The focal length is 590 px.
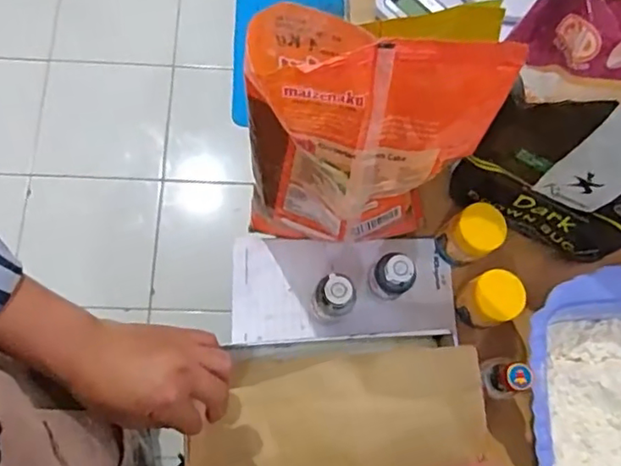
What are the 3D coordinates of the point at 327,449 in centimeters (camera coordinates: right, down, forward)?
(1.4, 18.3, 49.8)

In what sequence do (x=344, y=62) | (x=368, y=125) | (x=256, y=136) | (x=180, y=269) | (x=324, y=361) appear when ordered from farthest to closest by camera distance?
(x=180, y=269)
(x=324, y=361)
(x=256, y=136)
(x=368, y=125)
(x=344, y=62)

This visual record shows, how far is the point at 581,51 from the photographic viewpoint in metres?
0.47

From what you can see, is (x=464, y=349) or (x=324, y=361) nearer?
(x=464, y=349)

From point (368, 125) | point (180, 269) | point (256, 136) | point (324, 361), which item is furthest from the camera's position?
point (180, 269)

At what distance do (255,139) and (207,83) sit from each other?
1.08 meters

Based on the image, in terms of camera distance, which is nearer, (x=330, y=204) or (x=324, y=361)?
(x=330, y=204)

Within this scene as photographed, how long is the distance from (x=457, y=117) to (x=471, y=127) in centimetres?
1.4

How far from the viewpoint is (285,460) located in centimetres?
50.5

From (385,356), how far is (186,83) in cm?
115.6

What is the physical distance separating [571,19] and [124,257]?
1220 mm

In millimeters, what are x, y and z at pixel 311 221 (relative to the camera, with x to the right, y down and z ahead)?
(1, -10, 502)

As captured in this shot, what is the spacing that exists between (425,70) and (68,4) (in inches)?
59.96

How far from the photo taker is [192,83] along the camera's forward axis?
1477 millimetres

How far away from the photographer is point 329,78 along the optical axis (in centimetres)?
34.5

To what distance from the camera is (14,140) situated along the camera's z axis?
59.38 inches

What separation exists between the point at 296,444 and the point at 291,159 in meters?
0.24

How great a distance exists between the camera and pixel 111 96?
1.49 m

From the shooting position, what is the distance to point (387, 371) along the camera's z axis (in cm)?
48.9

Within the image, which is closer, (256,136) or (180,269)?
(256,136)

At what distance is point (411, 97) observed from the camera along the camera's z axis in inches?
14.63

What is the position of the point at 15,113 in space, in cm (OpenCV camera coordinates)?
(-74.5, -30.1, 148.9)

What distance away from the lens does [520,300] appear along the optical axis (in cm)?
50.4
